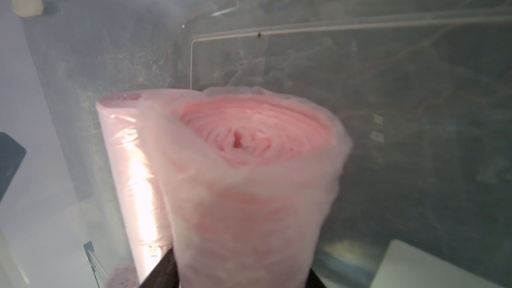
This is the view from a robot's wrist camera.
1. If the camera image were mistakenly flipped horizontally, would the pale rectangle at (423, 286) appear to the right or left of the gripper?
left
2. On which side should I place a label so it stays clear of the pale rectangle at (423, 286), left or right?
left
